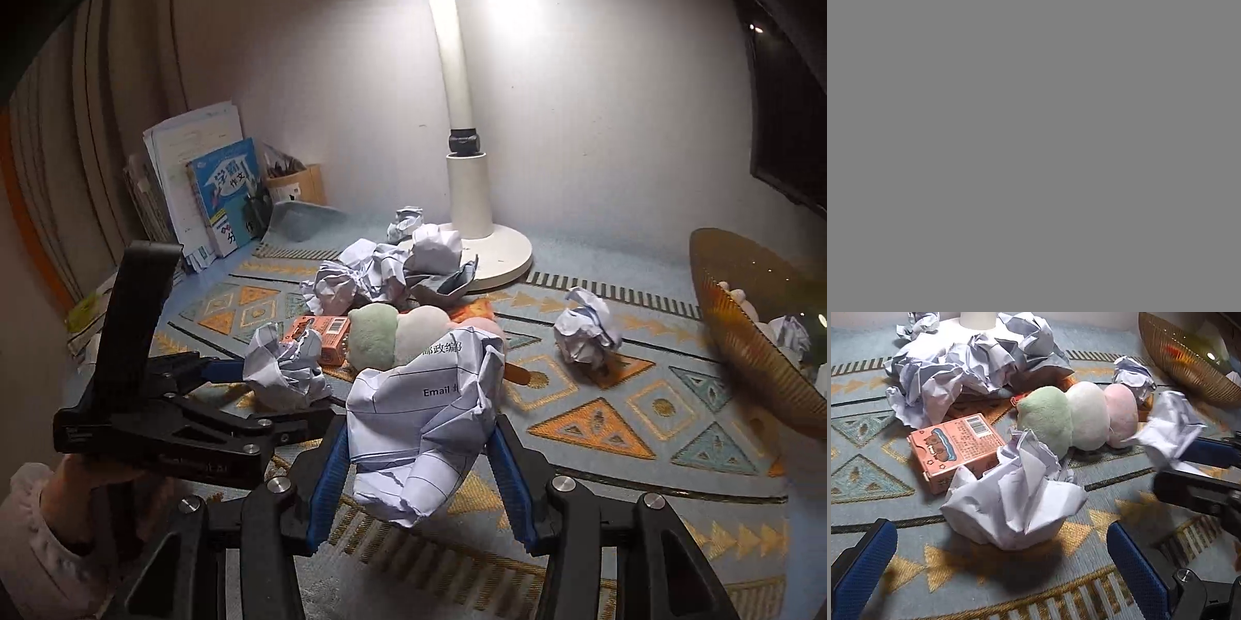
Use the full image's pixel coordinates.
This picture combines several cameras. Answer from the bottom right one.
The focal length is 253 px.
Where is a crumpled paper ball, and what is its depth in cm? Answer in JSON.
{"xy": [1014, 498], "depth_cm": 10.1}
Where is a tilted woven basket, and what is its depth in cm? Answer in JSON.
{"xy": [1186, 367], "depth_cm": 27.1}
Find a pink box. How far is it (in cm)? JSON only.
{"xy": [954, 449], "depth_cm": 15.5}
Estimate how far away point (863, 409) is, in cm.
19.9
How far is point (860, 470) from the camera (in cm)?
15.7
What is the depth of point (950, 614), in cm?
10.5
